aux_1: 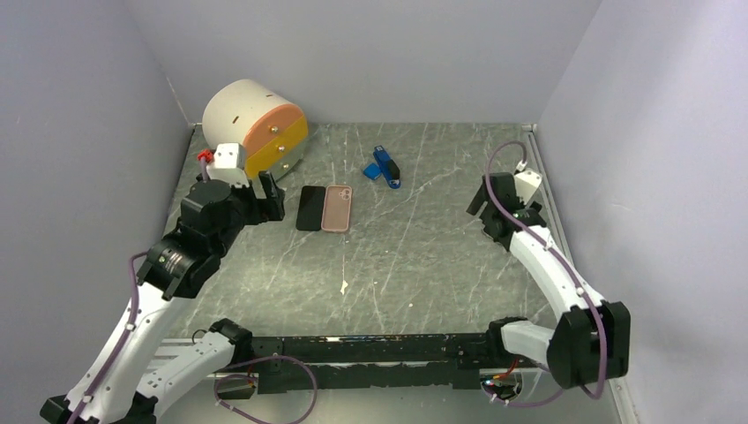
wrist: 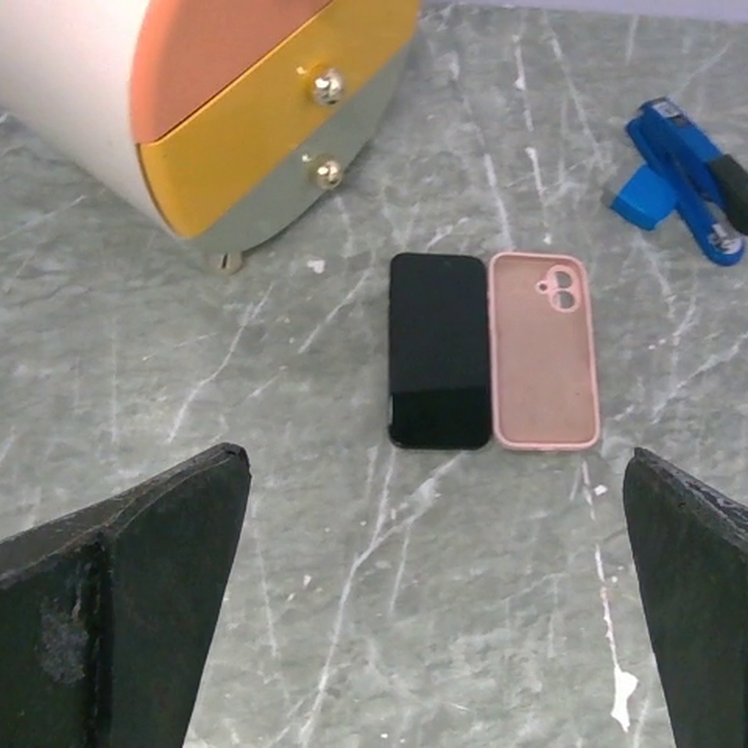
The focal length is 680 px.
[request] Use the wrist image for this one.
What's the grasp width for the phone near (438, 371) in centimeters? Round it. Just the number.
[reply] 7
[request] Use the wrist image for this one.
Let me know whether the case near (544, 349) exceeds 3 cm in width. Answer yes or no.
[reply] Yes.
